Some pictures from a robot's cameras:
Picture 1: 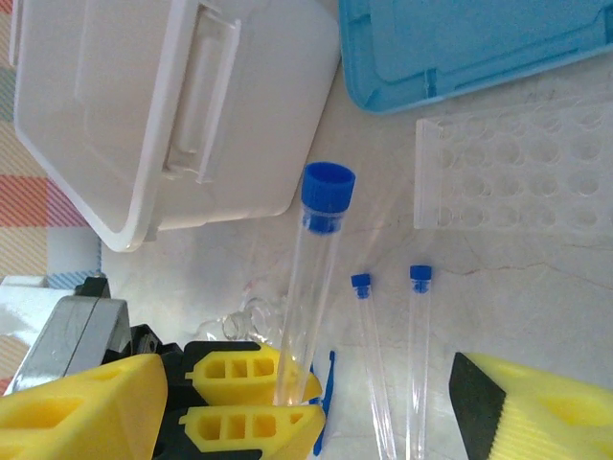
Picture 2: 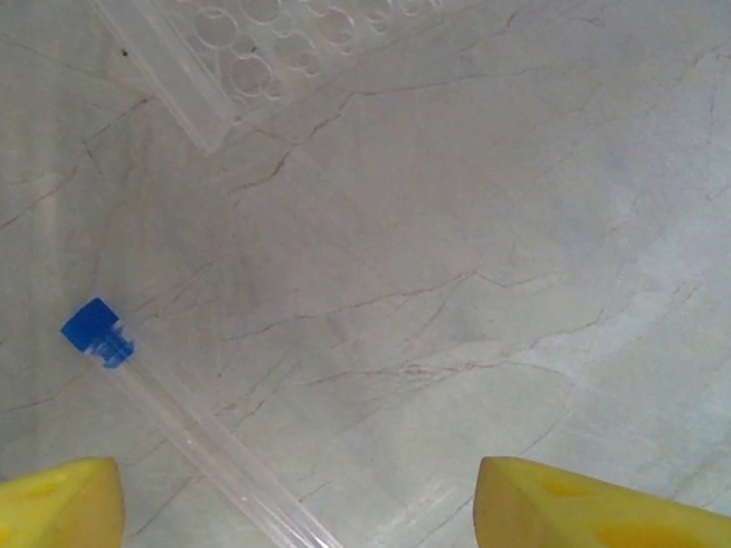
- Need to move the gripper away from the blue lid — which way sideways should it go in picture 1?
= left
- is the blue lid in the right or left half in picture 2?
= left
